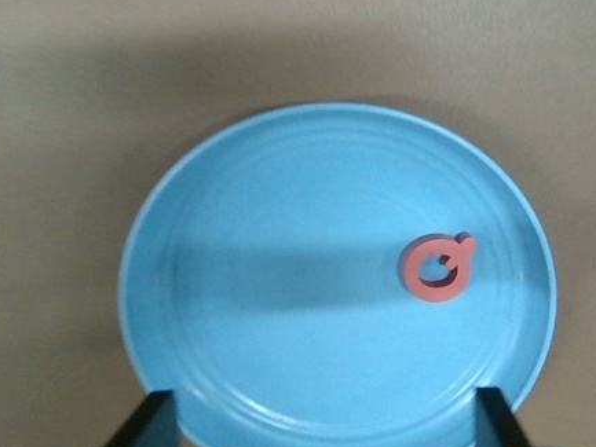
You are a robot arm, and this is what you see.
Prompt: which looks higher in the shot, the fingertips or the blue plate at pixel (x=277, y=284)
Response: The blue plate at pixel (x=277, y=284) is higher in the shot.

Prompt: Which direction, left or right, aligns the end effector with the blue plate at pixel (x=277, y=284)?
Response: Easy: left.

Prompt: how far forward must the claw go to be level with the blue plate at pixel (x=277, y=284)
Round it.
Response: Roughly 9 centimetres.

